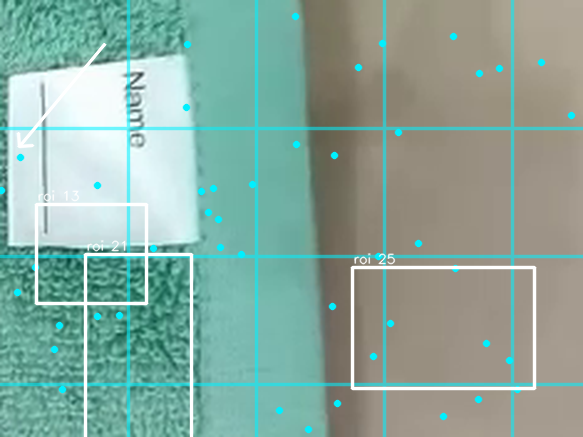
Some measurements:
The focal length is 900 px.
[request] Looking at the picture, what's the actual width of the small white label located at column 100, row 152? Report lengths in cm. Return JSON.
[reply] {"estimate_cm": 3.2}
